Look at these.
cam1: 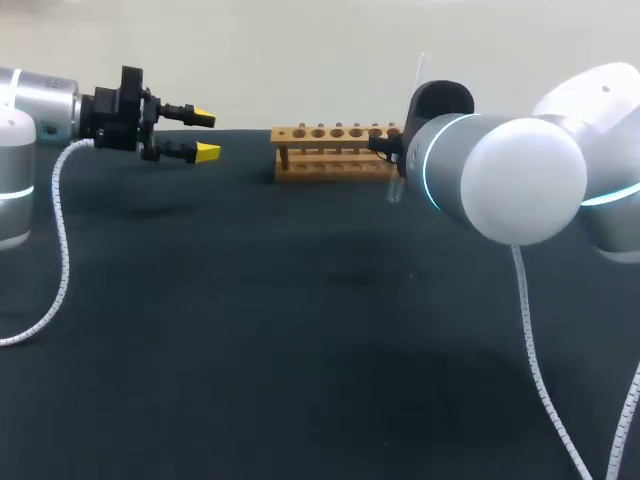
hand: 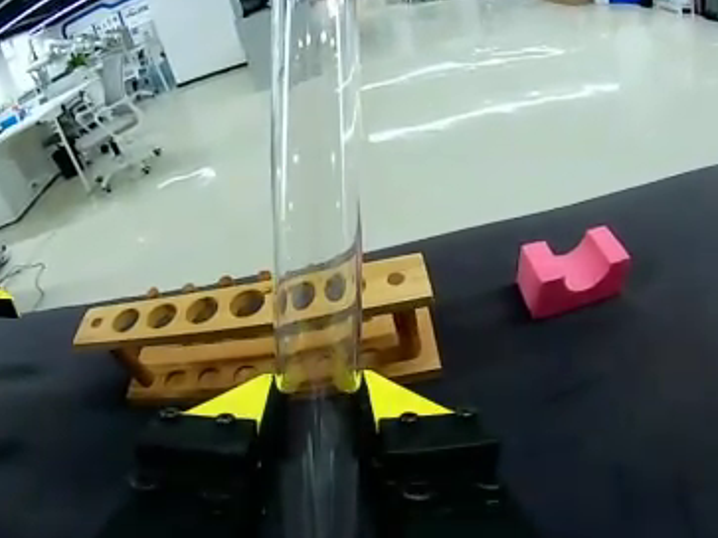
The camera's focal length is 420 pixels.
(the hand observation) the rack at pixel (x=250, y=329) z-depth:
23 cm
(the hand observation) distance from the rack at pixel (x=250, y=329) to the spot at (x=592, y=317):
24 cm
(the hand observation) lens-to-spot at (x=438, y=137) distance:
226 cm
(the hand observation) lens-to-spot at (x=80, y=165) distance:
277 cm
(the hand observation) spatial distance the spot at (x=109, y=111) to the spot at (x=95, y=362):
306 cm
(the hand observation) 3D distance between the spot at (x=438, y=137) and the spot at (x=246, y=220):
116 cm
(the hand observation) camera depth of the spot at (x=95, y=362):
33 cm
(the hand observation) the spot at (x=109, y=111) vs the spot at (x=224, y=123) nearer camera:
the spot at (x=109, y=111)
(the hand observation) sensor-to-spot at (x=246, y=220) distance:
197 cm
